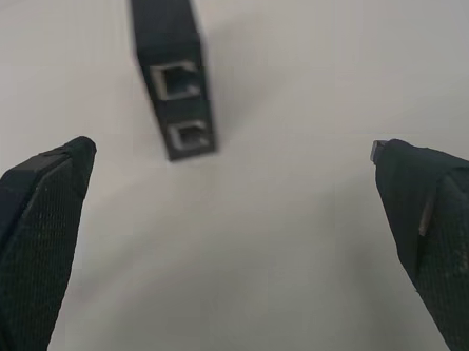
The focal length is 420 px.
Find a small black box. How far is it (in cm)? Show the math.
Location: (169, 43)
Edges: (139, 63), (202, 49)
Apparent size = sqrt((202 - 139)^2 + (63 - 49)^2) = 65 px
Actual size: about 1.7 cm
Distance from the camera = focal length * actual size / apparent size = 420 * 1.7 / 65 = 11.0 cm
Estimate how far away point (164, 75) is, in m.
0.118
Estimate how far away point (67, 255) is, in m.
0.083
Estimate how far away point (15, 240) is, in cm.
6.2
